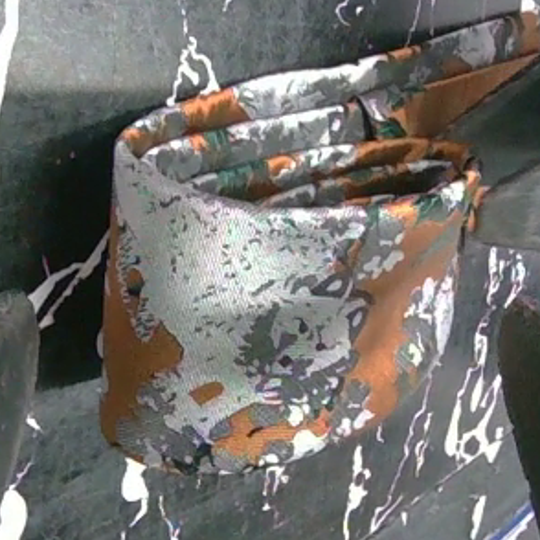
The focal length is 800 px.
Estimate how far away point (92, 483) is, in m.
0.18
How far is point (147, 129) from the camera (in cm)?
15.3
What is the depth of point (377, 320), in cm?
15.0
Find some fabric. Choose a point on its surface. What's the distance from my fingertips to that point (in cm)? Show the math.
Where the fingertips would meet: at (264, 308), depth: about 14.9 cm
Fabric: at (278, 388), depth: about 14.2 cm
Forward = object depth - fingertip depth = 14.2 - 14.9 = -0.7 cm
Right of the fingertips: about 0.2 cm
Down from the fingertips: about 1.4 cm
Straight-line distance = sqrt(forward^2 + right^2 + down^2) = sqrt((-0.7)^2 + 0.2^2 + 1.4^2) = 1.6 cm
